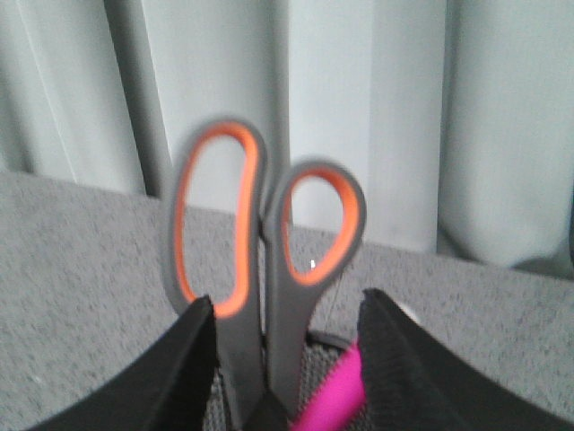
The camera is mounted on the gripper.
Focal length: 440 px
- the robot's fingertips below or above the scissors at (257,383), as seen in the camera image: above
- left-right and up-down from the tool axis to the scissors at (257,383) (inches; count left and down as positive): [0.5, 1.6]
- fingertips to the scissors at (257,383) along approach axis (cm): 2.4
